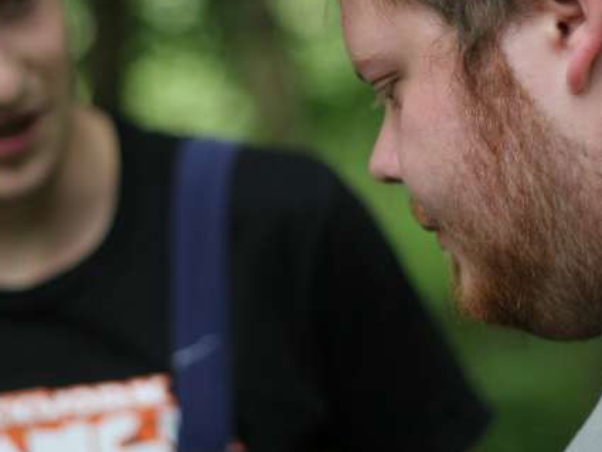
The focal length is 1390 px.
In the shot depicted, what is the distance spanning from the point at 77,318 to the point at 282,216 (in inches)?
16.4

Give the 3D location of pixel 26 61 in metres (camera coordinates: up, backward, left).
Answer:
(0.30, -2.56, 0.51)

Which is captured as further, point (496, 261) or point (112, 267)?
point (112, 267)

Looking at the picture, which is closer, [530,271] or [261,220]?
[530,271]

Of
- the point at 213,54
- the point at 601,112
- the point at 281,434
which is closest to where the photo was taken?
the point at 601,112

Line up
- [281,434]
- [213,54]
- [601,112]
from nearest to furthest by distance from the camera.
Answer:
[601,112], [281,434], [213,54]

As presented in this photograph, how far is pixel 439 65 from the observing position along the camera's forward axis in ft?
5.41

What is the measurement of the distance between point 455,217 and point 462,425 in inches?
37.0

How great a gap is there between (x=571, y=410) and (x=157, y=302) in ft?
13.9

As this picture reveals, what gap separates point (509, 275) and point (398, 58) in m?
0.29

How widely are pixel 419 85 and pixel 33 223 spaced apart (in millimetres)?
1171

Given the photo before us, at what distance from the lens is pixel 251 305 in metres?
2.45

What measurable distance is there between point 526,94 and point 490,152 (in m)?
0.09

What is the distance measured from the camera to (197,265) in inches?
98.2

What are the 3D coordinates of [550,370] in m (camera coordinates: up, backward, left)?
(-0.74, -7.19, -1.27)

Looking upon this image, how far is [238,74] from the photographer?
9.78 metres

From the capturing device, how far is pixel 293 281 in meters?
2.50

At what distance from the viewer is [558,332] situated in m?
1.68

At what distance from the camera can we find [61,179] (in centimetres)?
265

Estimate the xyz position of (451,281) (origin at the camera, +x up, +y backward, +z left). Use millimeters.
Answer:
(-72, -1828, -196)

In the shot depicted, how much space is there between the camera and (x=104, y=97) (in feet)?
16.9

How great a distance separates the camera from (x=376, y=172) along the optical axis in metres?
1.83

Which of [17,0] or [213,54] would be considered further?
[213,54]
